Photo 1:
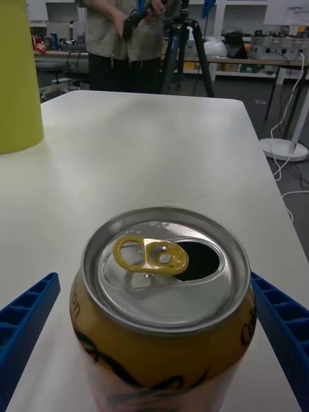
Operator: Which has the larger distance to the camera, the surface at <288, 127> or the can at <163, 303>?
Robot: the surface at <288, 127>
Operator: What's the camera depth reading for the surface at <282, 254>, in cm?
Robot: 26.3 centimeters
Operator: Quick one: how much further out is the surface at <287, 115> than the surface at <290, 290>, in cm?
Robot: 280.5 centimeters
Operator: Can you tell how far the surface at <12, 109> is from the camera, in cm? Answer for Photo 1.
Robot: 43.1 centimeters
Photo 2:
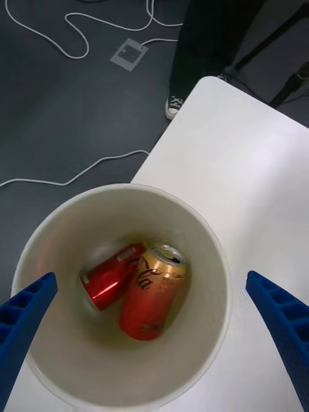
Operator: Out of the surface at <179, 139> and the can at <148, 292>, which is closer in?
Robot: the can at <148, 292>
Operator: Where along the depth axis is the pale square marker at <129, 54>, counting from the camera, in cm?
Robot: 166.1 centimeters
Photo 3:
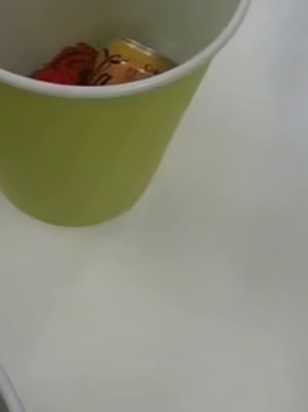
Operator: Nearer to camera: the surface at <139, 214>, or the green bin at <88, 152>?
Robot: the green bin at <88, 152>
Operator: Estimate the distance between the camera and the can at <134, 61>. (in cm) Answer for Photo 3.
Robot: 52.8 centimeters
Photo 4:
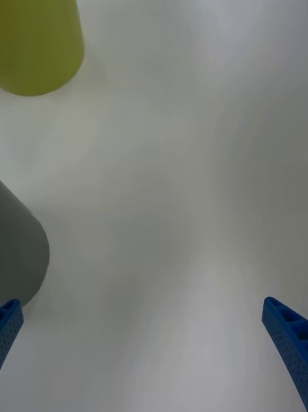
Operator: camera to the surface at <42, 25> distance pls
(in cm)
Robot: 39.8 centimeters
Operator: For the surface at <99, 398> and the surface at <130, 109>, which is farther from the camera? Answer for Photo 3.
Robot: the surface at <99, 398>
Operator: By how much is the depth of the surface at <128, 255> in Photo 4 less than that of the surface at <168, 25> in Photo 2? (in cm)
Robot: 135.3 centimeters
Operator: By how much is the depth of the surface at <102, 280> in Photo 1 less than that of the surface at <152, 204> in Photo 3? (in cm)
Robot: 48.3 centimeters
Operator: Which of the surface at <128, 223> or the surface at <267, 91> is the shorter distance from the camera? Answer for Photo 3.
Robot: the surface at <128, 223>
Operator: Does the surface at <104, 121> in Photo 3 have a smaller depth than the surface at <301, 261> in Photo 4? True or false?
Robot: true
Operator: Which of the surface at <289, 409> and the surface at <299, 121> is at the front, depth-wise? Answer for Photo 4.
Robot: the surface at <289, 409>
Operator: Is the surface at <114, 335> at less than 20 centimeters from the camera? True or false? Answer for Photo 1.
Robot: true
